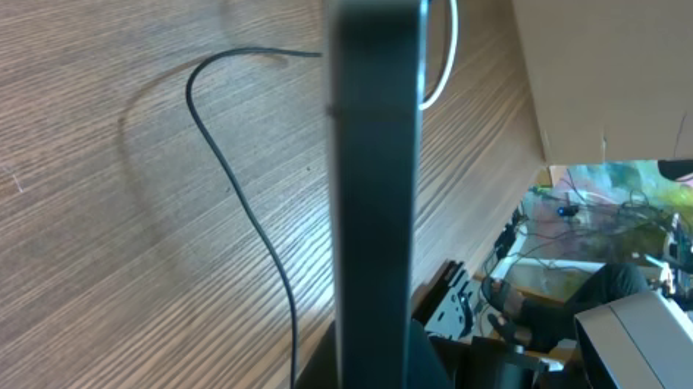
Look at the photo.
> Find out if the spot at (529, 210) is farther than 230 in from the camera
No
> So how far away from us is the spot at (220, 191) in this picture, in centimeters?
39.4 cm
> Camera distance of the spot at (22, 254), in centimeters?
29.8 cm
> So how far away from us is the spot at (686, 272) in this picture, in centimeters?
183.0 cm
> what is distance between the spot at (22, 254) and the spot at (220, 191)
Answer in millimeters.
139 mm
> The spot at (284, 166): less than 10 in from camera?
No
